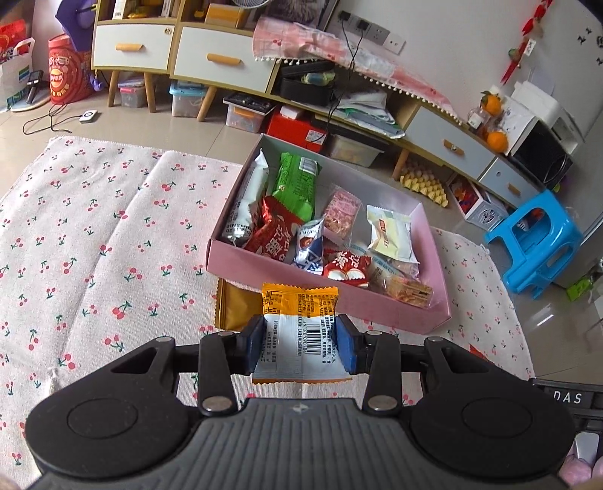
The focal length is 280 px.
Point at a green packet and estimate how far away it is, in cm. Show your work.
Pixel: (296, 181)
Edges: (275, 183), (314, 191)
Size in the image = sqrt((314 - 275)^2 + (191 - 183)^2) = 40 px
Physical size ≈ 4.3 cm
Distance = focal length * physical size / size in the image = 280 * 4.3 / 40 = 30.1 cm
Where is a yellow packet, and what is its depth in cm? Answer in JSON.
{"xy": [298, 349], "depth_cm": 13.3}
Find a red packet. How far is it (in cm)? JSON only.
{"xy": [271, 240], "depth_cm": 24.7}
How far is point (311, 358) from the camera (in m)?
0.131
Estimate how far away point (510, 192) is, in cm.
112.8
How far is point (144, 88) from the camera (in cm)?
86.4
